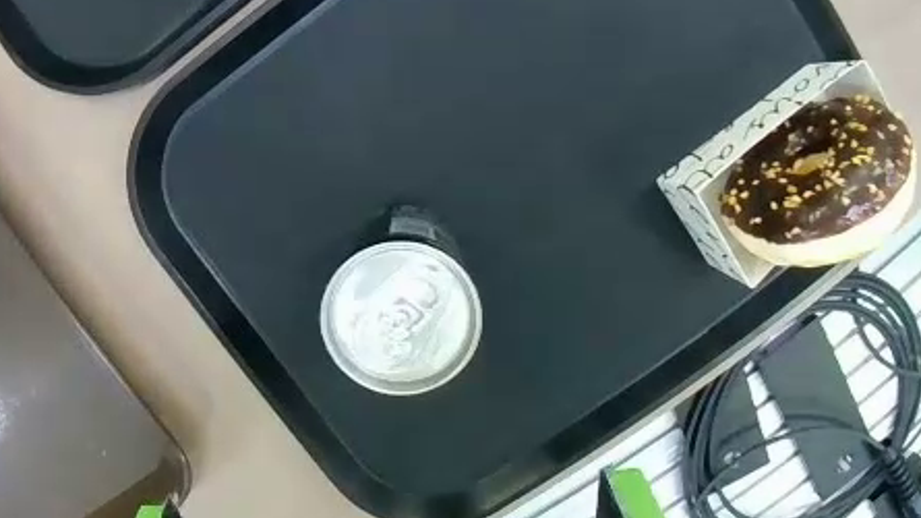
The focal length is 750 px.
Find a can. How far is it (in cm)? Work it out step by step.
Pixel: (398, 315)
Edges: (330, 354), (473, 282)
Size in the image = sqrt((473 - 330)^2 + (354 - 282)^2) = 160 px
True size ≈ 5.5 cm
Distance from the camera = focal length * true size / size in the image = 750 * 5.5 / 160 = 25.8 cm
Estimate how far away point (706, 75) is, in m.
0.33
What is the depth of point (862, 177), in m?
0.26
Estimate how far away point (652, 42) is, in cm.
33.1
